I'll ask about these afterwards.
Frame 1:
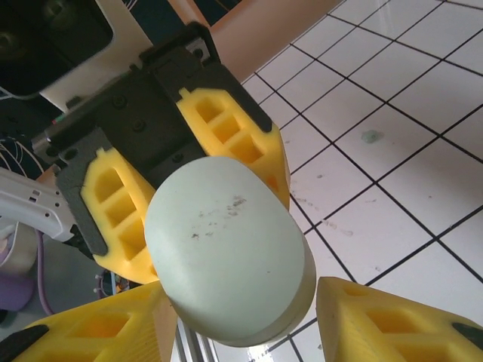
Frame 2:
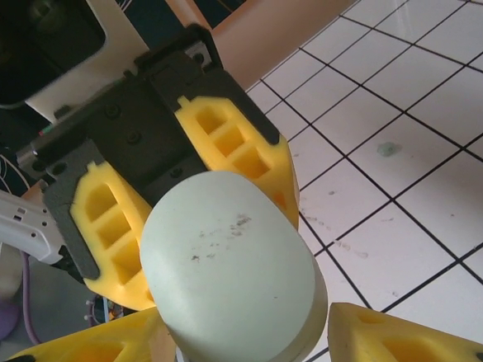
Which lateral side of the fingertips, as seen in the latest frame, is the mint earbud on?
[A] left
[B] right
[B]
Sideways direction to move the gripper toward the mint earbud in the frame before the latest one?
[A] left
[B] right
[B]
